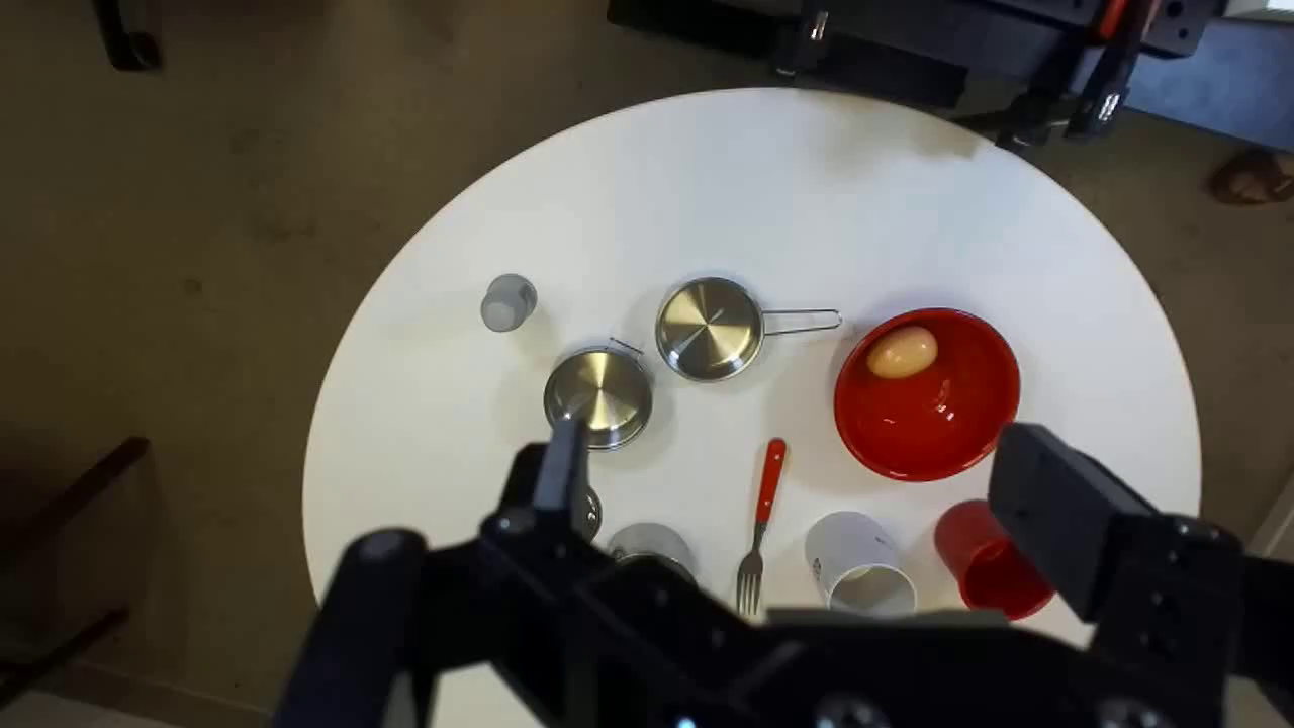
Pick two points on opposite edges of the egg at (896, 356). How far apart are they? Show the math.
Actual span ≈ 6.3 cm
Edges: (870, 369), (933, 338)
Span in the image = √((933 - 870)² + (369 - 338)²) = 70 px
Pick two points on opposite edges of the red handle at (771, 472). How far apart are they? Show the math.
Actual span ≈ 9.0 cm
Edges: (761, 522), (779, 438)
Span in the image = √((779 - 761)² + (522 - 438)²) = 86 px
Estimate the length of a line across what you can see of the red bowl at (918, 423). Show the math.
Actual span ≈ 16.8 cm
Edges: (835, 394), (1018, 394)
Span in the image = 1018 - 835 = 183 px
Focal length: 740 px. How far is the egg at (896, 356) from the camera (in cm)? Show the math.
Depth = focal length × actual span / span in the image = 740 × 6.3 / 70 = 66.6 cm
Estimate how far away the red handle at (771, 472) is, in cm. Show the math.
Depth = focal length × actual span / span in the image = 740 × 9.0 / 86 = 77.4 cm
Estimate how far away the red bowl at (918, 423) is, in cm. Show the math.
Depth = focal length × actual span / span in the image = 740 × 16.8 / 183 = 67.9 cm
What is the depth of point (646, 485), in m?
0.76
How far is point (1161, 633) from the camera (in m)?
0.09
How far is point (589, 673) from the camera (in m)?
0.10
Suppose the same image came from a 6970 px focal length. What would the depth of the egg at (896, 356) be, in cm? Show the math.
Depth = focal length × actual span / span in the image = 6970 × 6.3 / 70 = 627.3 cm
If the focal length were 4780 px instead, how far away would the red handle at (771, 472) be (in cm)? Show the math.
Depth = focal length × actual span / span in the image = 4780 × 9.0 / 86 = 500.2 cm
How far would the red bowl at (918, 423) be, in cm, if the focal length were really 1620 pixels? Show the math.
Depth = focal length × actual span / span in the image = 1620 × 16.8 / 183 = 148.7 cm
